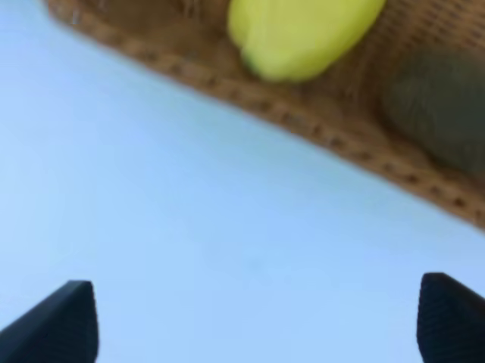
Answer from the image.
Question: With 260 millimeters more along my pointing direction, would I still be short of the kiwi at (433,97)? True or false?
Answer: false

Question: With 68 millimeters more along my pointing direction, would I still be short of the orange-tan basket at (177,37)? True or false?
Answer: true

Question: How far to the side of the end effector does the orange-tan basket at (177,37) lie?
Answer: left: 31 millimeters

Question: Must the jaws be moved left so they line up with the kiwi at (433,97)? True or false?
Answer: false

